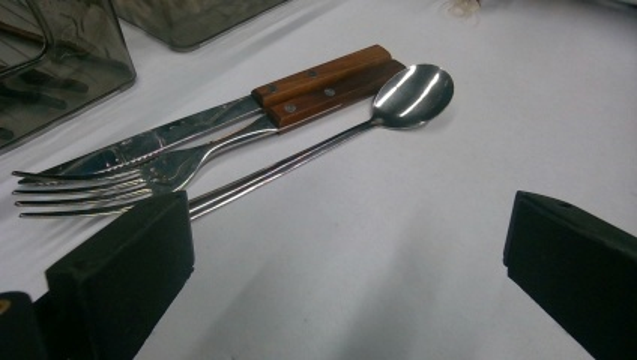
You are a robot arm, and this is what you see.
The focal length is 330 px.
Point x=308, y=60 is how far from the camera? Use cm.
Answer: 21.5 centimetres or so.
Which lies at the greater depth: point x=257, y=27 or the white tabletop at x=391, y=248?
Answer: Point x=257, y=27 is the more distant one.
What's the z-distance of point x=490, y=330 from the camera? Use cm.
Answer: Somewhere near 12.4 centimetres.
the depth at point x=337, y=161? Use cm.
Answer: I'd say 16.6 centimetres.
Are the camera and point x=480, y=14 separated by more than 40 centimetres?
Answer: No.
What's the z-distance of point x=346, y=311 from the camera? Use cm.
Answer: 12.2 centimetres or so.
